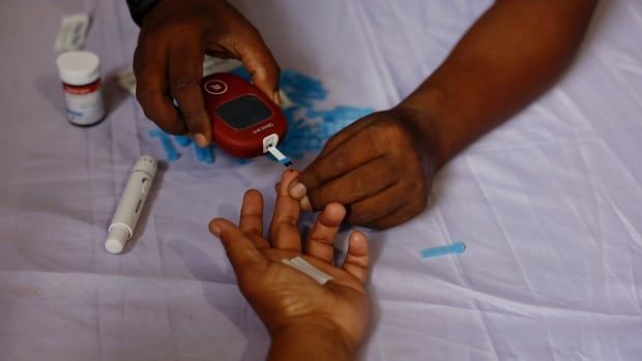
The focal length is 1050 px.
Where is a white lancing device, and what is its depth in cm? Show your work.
Position in the image: (130, 204)
Endpoints: (111, 252), (149, 156)
Size in pixels = sqrt((149 - 111)^2 + (252 - 156)^2) = 103 px
True size: about 8.6 cm
Depth = focal length * true size / size in pixels = 1050 * 8.6 / 103 = 87.7 cm
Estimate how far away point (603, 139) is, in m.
0.98
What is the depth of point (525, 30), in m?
0.98
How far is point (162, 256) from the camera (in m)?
0.85
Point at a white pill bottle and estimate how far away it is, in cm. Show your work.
Position in the image: (82, 87)
Endpoints: (75, 51), (89, 125)
Size in pixels = sqrt((89 - 75)^2 + (125 - 51)^2) = 75 px
True size: about 6.8 cm
Depth = focal length * true size / size in pixels = 1050 * 6.8 / 75 = 95.2 cm
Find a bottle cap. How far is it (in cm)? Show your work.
Position in the image: (79, 67)
Endpoints: (56, 64), (99, 69)
Size in pixels = sqrt((99 - 56)^2 + (69 - 64)^2) = 43 px
True size: about 3.9 cm
Depth = focal length * true size / size in pixels = 1050 * 3.9 / 43 = 95.2 cm
